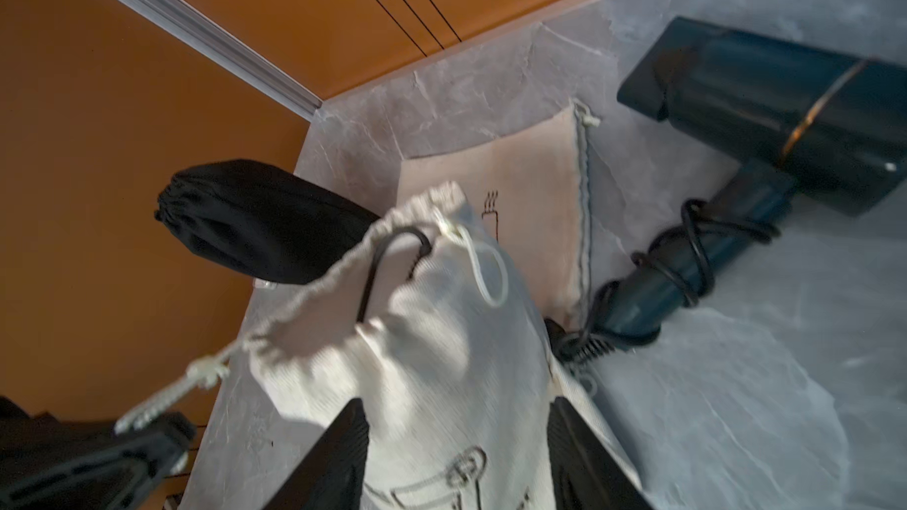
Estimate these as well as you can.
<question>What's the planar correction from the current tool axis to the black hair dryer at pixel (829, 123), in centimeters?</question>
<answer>18.3 centimeters to the right and 5.6 centimeters up</answer>
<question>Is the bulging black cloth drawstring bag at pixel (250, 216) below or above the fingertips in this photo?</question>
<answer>above</answer>
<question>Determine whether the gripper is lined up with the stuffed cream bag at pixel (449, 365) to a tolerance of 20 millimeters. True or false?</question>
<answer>false</answer>
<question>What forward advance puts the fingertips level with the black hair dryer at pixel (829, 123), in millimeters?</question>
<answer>107 millimeters</answer>
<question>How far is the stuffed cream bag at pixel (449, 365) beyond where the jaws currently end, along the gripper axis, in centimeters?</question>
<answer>4.7 centimeters</answer>
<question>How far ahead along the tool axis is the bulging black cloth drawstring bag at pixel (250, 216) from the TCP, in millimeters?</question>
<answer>245 millimeters</answer>
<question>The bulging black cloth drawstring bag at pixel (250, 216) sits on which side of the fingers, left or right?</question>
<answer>left</answer>
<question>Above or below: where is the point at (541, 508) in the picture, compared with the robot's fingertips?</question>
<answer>below</answer>
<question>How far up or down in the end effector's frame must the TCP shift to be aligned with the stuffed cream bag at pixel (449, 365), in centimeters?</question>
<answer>3.4 centimeters down</answer>
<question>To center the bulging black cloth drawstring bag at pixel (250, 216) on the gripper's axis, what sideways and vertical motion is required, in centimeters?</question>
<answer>21.4 centimeters to the left and 5.8 centimeters down</answer>
